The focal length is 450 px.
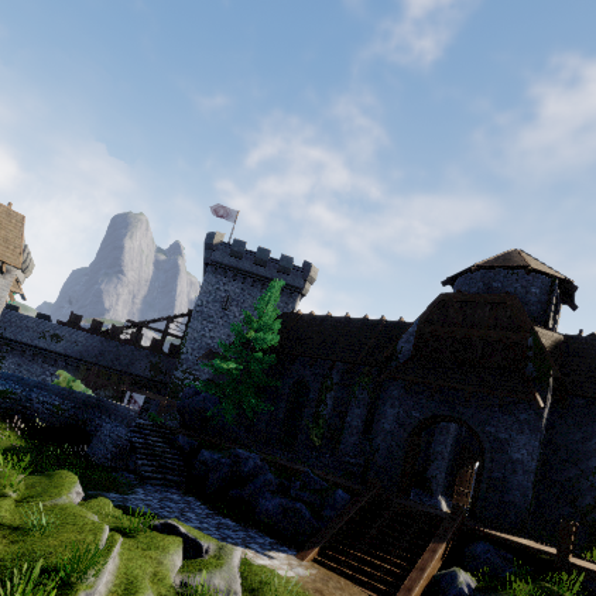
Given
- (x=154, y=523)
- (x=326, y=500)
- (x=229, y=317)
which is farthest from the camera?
(x=229, y=317)

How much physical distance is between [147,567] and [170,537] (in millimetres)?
1463

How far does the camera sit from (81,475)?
15.2 metres

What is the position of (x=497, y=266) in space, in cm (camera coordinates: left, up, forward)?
(-974, 138, 2278)

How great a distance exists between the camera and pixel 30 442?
60.4ft

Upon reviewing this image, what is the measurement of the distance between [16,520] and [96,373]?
3799 centimetres

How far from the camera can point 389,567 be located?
1200 centimetres

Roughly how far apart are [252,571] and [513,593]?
6879 mm

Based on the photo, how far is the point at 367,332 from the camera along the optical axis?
85.5ft

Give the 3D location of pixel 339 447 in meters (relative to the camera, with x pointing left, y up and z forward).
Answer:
(-2.17, -7.90, 22.95)

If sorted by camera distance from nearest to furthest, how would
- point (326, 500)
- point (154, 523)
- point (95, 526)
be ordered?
point (95, 526) → point (154, 523) → point (326, 500)

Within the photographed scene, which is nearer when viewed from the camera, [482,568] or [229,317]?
[482,568]

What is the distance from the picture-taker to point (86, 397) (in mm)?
21242

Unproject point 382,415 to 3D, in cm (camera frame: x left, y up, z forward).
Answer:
(-368, -528, 1949)

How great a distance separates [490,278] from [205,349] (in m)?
28.6

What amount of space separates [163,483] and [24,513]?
10018mm

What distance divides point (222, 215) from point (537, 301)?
112 feet

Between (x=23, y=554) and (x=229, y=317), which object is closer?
(x=23, y=554)

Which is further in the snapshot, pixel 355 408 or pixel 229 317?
pixel 229 317

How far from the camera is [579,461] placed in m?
17.7

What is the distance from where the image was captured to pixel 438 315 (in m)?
20.1

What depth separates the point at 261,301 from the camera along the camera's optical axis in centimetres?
2575
